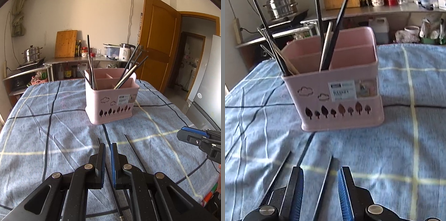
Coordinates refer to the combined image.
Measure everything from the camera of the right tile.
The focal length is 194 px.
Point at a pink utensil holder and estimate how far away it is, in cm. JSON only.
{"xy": [339, 89], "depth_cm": 28.4}
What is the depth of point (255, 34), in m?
1.538
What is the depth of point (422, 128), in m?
0.274
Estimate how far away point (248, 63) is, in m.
1.645
